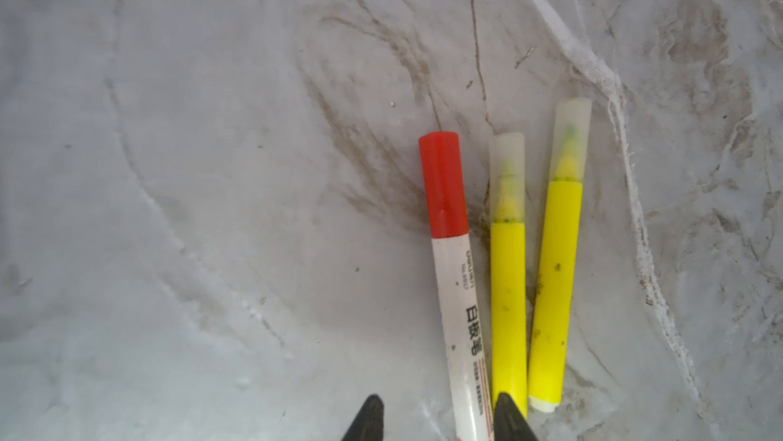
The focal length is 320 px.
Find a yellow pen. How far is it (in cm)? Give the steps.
Position in the image: (572, 115)
Endpoints: (540, 252), (575, 256)
Size in the image = sqrt((575 - 540)**2 + (256 - 252)**2) = 35 px
Real size ~ 1.5 cm
Depth = focal length * real size / size in the image = 320 * 1.5 / 35 = 13.7 cm
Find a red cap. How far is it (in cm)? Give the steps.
Position in the image: (441, 161)
Endpoints: (424, 186), (462, 182)
Size in the image = sqrt((462 - 424)**2 + (186 - 182)**2) = 38 px
Real size ~ 1.5 cm
Depth = focal length * real size / size in the image = 320 * 1.5 / 38 = 12.6 cm
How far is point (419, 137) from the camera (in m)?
0.14
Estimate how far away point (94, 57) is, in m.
0.10
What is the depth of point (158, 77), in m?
0.11
